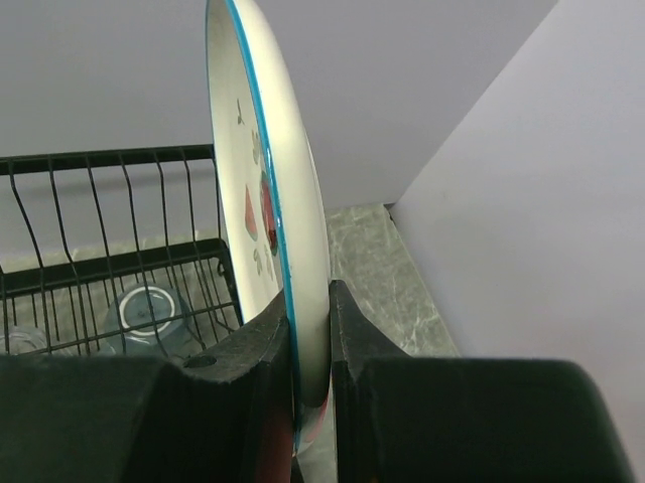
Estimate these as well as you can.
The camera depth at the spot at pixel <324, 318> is 0.107 m.
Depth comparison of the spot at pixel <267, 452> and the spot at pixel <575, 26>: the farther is the spot at pixel <575, 26>.
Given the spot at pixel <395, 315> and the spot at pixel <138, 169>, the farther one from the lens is the spot at pixel <395, 315>.
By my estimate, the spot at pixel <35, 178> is 0.384 m from the camera.
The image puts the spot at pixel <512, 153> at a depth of 0.507 m.
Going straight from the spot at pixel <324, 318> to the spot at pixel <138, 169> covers 0.388 m.
